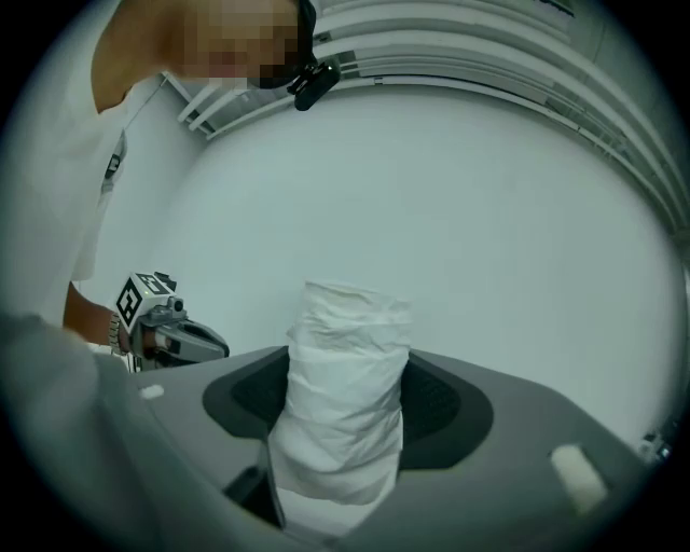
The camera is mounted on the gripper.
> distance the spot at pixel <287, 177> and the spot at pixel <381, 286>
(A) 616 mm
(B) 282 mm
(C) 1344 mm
(A) 616 mm
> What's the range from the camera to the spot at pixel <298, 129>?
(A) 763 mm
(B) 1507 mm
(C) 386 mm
(A) 763 mm
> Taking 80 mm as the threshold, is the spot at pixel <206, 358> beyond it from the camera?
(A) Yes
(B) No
(A) Yes
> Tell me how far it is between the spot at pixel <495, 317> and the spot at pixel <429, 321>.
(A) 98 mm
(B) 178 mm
(B) 178 mm
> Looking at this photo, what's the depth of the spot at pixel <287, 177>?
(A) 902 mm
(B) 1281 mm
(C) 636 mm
(C) 636 mm
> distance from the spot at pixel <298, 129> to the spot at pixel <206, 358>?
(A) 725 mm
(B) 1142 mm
(B) 1142 mm
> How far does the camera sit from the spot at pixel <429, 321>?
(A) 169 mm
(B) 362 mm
(B) 362 mm
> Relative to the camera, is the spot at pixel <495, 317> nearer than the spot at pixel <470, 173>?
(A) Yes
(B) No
(A) Yes
